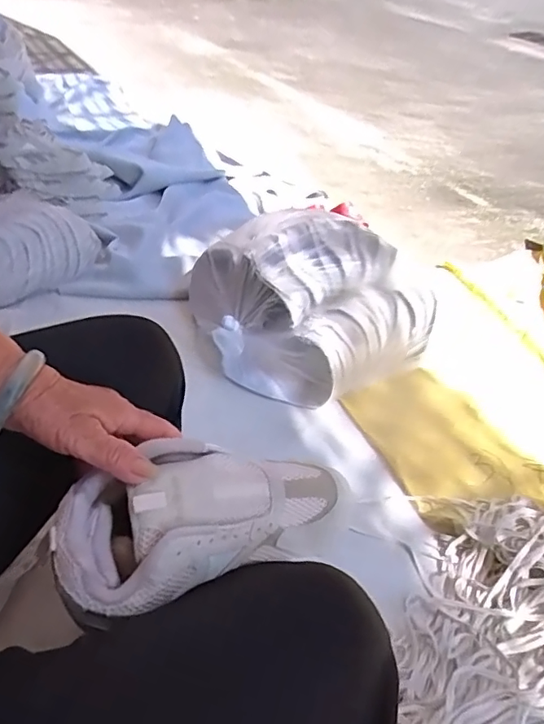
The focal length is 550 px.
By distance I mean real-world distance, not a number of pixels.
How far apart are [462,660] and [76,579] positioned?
0.547 metres

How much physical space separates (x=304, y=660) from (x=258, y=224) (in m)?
0.965

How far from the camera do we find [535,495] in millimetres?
897

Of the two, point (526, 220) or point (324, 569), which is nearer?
point (324, 569)

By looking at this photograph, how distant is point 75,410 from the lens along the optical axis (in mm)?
353

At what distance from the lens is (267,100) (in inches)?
102.09

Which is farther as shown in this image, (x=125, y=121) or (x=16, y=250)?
(x=125, y=121)

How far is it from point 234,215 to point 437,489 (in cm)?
93.3

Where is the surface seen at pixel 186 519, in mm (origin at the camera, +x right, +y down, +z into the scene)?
(-55, 102, 354)

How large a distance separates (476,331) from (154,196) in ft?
3.104

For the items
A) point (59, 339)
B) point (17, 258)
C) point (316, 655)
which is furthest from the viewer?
point (17, 258)

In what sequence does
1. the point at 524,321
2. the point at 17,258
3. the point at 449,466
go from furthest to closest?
the point at 524,321 > the point at 17,258 > the point at 449,466

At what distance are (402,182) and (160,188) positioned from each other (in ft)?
2.856

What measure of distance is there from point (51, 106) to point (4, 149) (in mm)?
783

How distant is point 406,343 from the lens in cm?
108.4

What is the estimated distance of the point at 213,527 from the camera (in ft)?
1.188

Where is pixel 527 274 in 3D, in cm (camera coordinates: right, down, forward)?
(69.2, -23.7, 147.8)

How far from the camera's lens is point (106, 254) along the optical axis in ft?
4.058

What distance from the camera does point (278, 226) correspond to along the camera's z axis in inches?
42.51

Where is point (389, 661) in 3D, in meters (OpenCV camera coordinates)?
(0.073, 0.187, 0.339)

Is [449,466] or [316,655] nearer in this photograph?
[316,655]

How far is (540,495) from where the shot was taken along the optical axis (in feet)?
2.951

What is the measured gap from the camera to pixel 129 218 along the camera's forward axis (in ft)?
4.624
